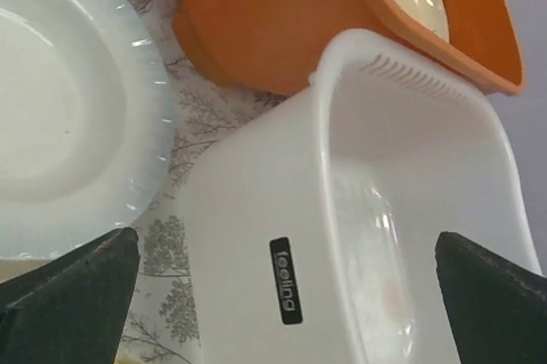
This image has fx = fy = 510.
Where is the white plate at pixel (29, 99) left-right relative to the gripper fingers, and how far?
Left by 14.5 cm
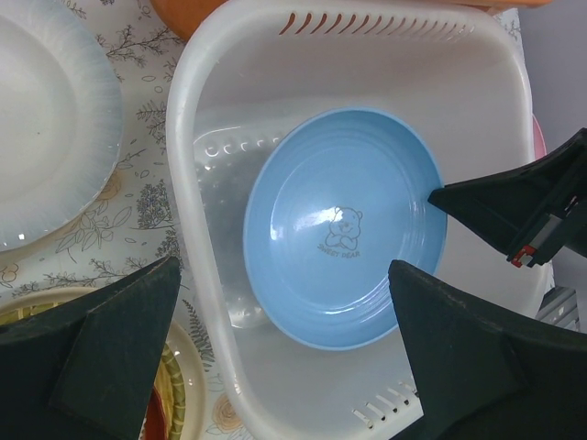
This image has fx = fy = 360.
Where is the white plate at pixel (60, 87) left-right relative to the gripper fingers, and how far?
Left by 16.2 cm
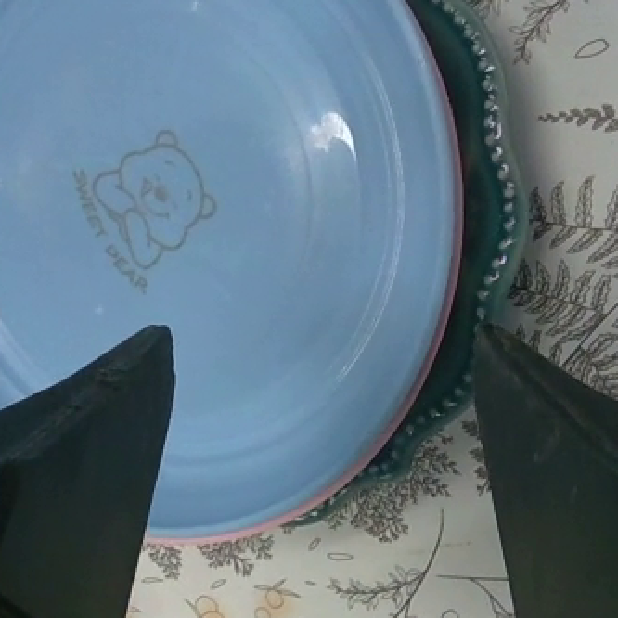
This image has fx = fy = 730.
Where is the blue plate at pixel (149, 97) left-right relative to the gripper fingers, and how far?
Left by 5.3 cm
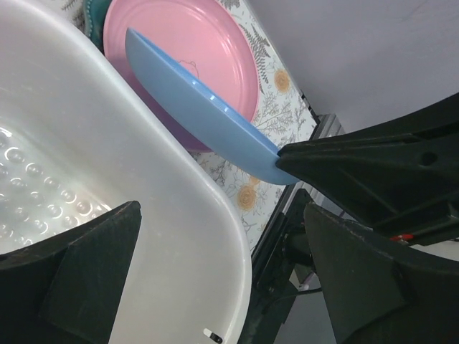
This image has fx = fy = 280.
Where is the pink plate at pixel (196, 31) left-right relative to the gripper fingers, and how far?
Left by 3.3 cm
